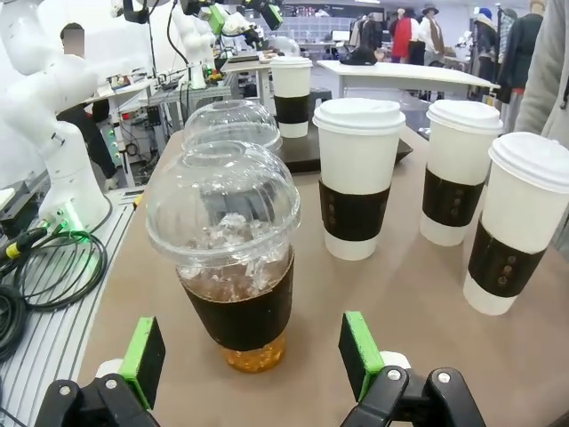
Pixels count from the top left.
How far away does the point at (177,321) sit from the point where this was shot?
11.5 inches

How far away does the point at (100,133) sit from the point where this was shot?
92.0 inches

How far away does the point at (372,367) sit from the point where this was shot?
3.7 inches

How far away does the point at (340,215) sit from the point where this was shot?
12.7 inches

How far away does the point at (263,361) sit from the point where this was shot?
9.3 inches

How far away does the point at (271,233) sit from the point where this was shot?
6.2 inches

